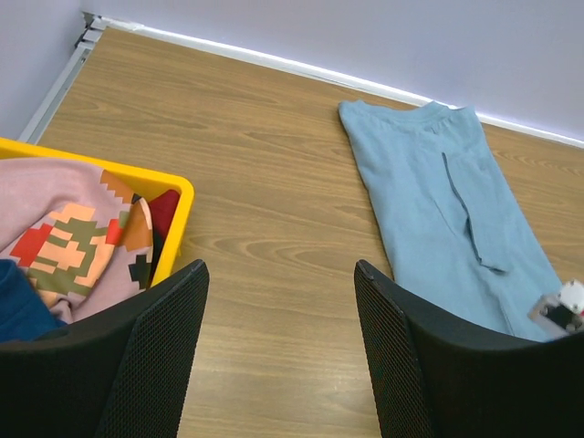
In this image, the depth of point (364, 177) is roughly 0.487 metres.
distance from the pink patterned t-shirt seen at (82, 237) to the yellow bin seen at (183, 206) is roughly 0.094 metres
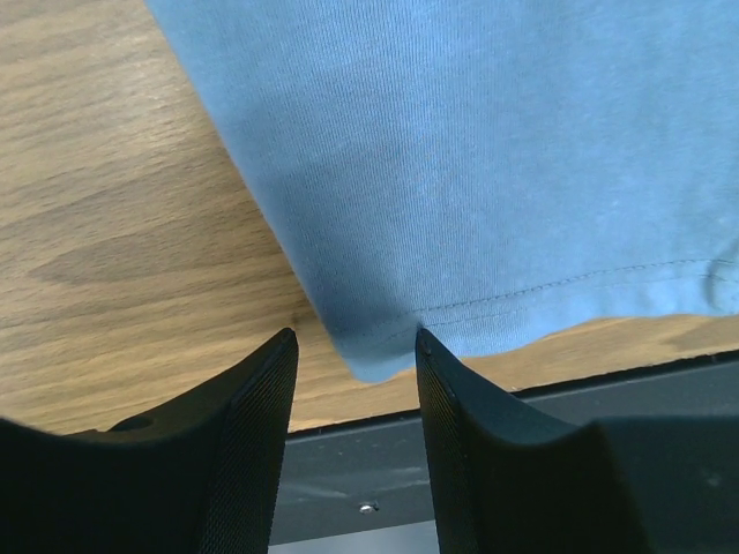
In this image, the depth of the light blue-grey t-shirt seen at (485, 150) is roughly 0.108 metres.
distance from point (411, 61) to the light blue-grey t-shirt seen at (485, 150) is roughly 0.028 metres
